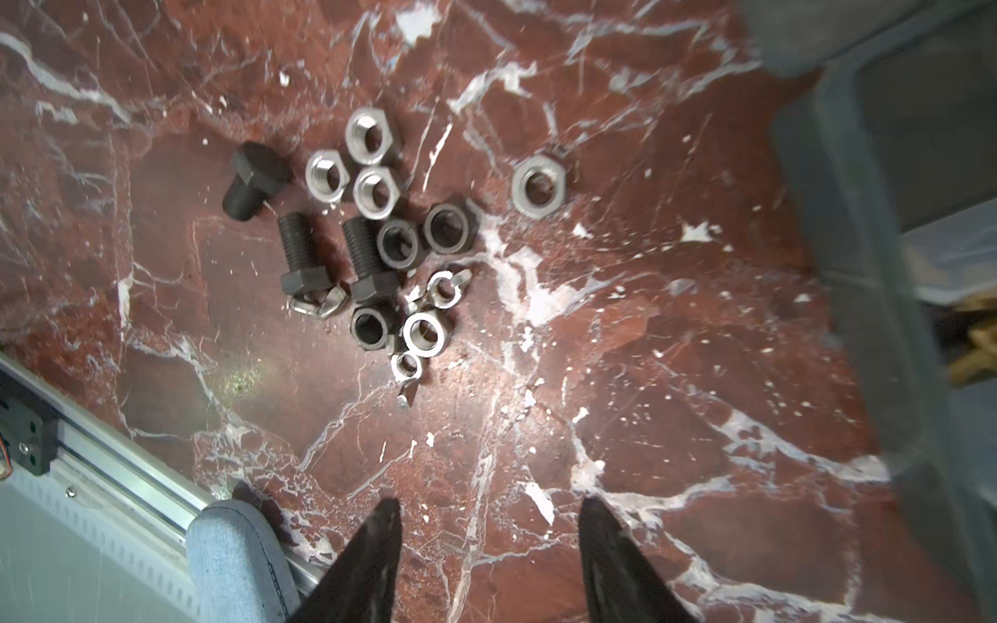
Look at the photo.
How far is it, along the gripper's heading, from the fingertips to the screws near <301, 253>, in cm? 12.5 centimeters
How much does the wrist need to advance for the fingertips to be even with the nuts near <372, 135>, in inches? 5.6 inches
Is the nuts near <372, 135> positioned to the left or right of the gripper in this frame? left
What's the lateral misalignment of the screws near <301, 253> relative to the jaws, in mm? left 98 millimeters
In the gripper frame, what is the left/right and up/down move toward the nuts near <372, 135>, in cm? left 5.7 centimeters, up 8.3 centimeters
